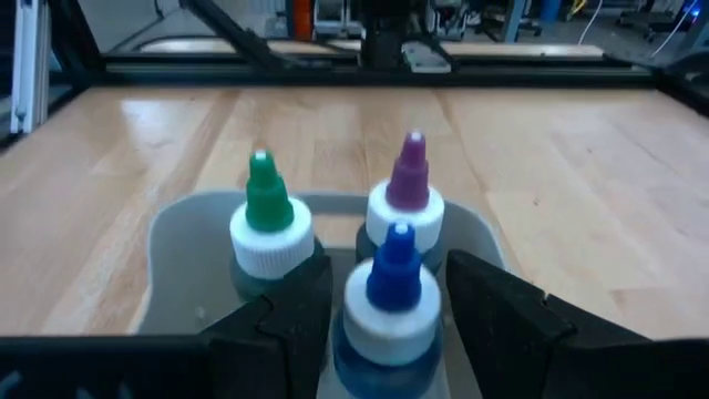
Work out how far the blue-tipped bottle @ (388, 339) is from the camera's viewpoint.
Answer:
About 8.8 cm.
What's the horizontal offset of the blue-tipped bottle @ (388, 339) from the tool tip in this view?
Answer:
0.3 cm to the left.
How far should the fingers shift up or down, in the wrist frame, to be in line with the blue-tipped bottle @ (388, 339)?
Answer:
0.7 cm down.
